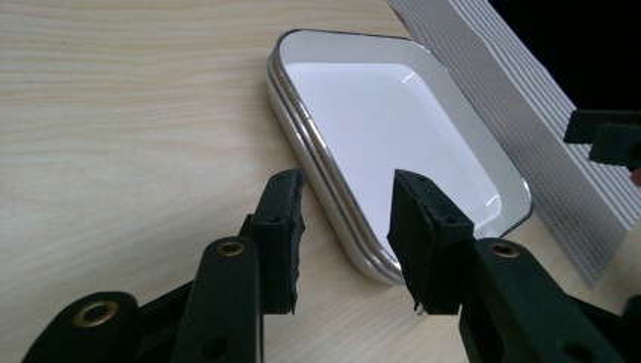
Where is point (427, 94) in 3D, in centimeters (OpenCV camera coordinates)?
(8.6, -6.9, 26.0)

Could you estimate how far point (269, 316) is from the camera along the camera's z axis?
0.445 ft

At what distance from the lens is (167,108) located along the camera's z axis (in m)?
0.159

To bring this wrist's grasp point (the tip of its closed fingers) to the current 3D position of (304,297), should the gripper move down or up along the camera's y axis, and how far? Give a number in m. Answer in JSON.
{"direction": "down", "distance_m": 0.045}

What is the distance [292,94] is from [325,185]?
1.90 inches

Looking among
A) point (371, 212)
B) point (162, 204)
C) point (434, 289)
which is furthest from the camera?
point (371, 212)

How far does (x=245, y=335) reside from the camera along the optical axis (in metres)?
0.047

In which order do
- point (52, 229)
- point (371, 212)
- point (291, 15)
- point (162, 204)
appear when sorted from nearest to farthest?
point (52, 229) → point (162, 204) → point (371, 212) → point (291, 15)

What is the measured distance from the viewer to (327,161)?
15.3cm

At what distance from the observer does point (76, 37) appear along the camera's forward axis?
15.2 centimetres

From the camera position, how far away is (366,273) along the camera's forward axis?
0.509ft

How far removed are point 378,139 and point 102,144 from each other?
152 millimetres

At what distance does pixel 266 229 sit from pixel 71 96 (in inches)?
4.96

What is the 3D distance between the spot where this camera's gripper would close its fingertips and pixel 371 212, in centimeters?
7.2

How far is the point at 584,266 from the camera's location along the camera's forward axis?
0.267 m

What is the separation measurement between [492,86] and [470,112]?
0.158m

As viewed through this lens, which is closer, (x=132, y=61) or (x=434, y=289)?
(x=434, y=289)

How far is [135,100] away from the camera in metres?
0.152

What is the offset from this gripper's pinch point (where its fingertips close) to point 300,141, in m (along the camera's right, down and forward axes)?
(-0.020, -0.027, 0.054)

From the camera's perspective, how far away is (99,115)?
0.140 metres

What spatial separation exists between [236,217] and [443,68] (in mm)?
197

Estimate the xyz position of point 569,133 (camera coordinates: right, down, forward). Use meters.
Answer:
(0.176, -0.033, 0.228)

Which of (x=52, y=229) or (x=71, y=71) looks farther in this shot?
(x=71, y=71)

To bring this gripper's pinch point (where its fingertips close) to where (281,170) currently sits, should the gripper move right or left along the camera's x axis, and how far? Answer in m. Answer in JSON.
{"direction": "left", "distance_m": 0.030}

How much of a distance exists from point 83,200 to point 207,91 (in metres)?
0.083

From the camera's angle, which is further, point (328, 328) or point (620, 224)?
point (620, 224)

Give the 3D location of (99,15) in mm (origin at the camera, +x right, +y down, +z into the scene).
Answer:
(-111, -83, 164)
